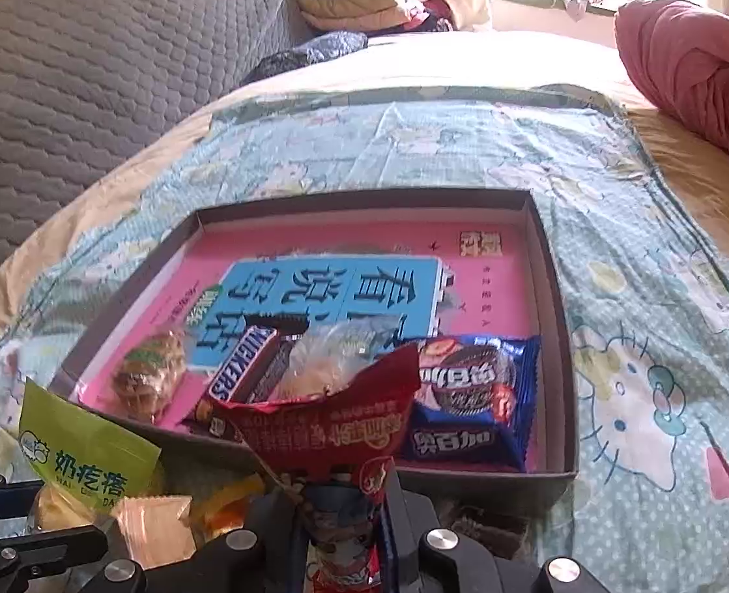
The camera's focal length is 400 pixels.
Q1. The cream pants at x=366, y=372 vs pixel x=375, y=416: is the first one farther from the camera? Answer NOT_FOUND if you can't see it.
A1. NOT_FOUND

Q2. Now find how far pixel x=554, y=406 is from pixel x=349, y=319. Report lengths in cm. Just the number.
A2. 13.1

